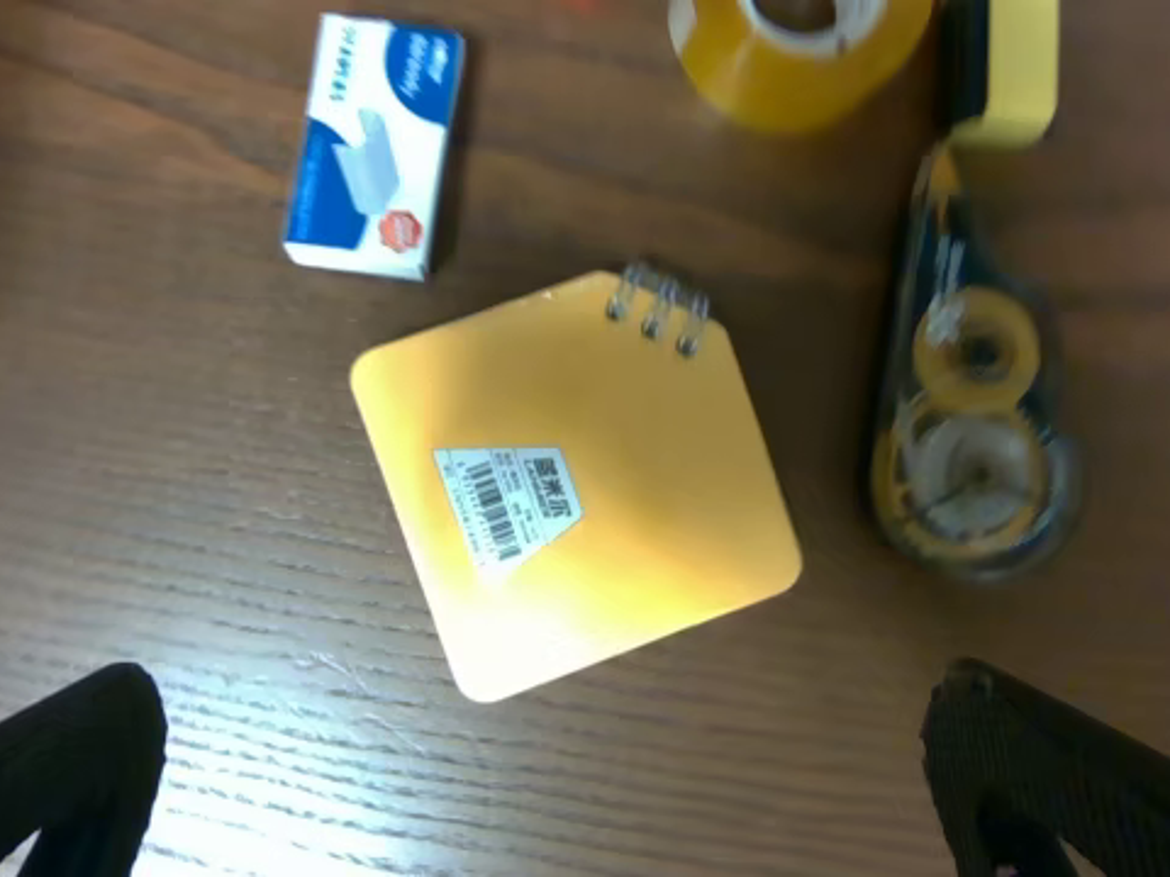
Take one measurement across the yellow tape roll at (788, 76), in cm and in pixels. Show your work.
Physical size ≈ 4.8 cm
Opposite edges: (683, 65), (903, 65)
Size in the image = 903 − 683 = 220 px
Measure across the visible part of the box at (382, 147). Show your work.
Physical size ≈ 3.1 cm
Opposite edges: (304, 134), (445, 159)
Size in the image = √((445 − 304)² + (159 − 134)²) = 143 px
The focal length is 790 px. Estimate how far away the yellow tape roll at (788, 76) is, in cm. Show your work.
Depth = focal length × physical size ÷ size in the image = 790 × 4.8 ÷ 220 = 17.2 cm
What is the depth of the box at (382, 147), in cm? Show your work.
Depth = focal length × physical size ÷ size in the image = 790 × 3.1 ÷ 143 = 17.1 cm
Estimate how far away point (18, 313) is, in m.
0.178
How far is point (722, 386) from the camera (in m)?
0.171
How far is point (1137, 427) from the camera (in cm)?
19.1
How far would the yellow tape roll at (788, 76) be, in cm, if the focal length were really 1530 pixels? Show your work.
Depth = focal length × physical size ÷ size in the image = 1530 × 4.8 ÷ 220 = 33.4 cm
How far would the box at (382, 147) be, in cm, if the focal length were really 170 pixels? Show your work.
Depth = focal length × physical size ÷ size in the image = 170 × 3.1 ÷ 143 = 3.7 cm
